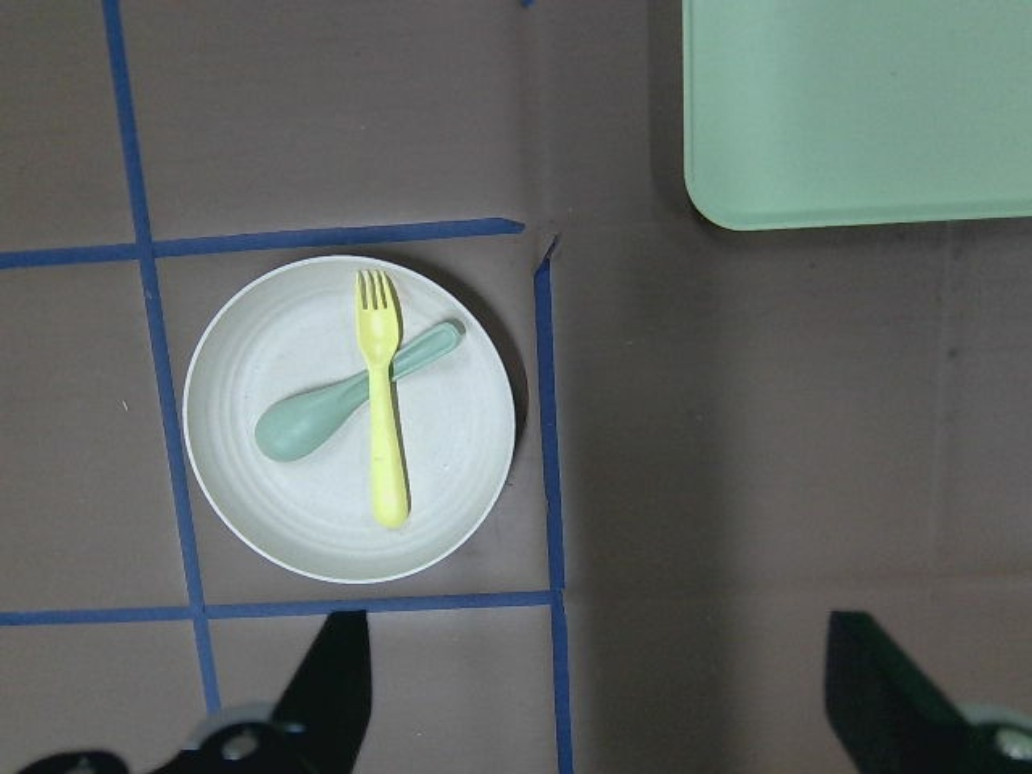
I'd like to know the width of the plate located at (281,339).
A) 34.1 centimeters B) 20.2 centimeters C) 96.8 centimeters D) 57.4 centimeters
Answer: B)
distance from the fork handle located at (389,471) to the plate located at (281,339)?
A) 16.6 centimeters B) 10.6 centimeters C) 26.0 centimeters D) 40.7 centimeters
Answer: B)
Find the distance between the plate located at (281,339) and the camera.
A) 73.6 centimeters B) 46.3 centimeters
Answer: B)
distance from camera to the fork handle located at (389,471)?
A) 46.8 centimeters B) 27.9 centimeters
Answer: A)
